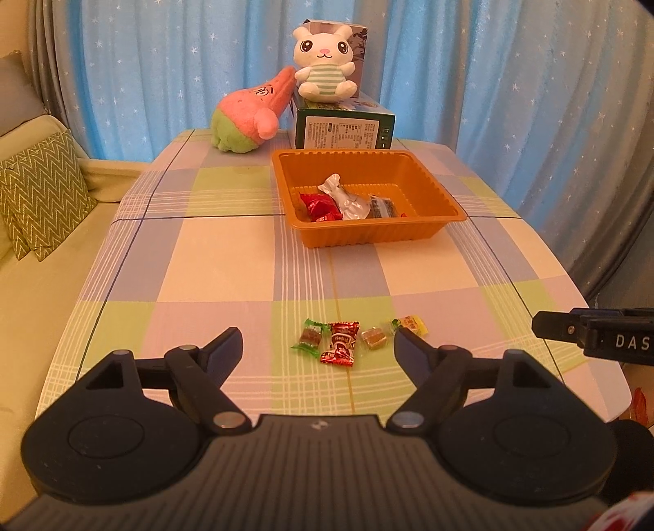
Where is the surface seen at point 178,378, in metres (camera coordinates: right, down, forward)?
(-0.040, 0.034, 0.075)

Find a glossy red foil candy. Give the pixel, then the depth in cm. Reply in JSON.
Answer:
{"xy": [340, 342], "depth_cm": 30.4}

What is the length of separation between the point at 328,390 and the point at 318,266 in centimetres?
17.6

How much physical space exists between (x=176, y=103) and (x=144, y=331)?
958mm

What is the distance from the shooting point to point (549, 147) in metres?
0.809

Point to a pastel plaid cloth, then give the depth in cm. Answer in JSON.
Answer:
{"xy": [229, 261], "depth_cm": 39.9}

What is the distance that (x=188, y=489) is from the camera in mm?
38

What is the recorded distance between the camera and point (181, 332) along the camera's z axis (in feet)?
1.016

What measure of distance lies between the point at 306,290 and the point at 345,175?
0.269 metres

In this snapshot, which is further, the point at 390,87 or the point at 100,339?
the point at 390,87

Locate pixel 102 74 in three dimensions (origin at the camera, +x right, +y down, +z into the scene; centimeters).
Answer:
(-88.4, -75.2, 83.0)

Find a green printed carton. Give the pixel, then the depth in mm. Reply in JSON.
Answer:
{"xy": [346, 130], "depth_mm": 582}

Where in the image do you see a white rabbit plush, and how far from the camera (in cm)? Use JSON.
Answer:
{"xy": [324, 69], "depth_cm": 52.5}

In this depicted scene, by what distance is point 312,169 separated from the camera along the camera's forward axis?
0.530 m

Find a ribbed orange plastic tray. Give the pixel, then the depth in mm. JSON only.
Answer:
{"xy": [368, 239], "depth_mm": 443}

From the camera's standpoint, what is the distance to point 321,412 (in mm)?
264

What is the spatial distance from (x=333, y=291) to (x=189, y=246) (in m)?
0.215

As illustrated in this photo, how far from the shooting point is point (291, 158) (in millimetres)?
509

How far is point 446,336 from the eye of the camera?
34.0cm

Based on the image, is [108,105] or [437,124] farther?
[108,105]

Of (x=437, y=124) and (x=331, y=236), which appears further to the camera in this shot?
(x=437, y=124)

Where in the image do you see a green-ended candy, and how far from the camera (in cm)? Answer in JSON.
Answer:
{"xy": [311, 338], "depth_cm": 31.0}

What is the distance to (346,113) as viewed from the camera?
0.558 m
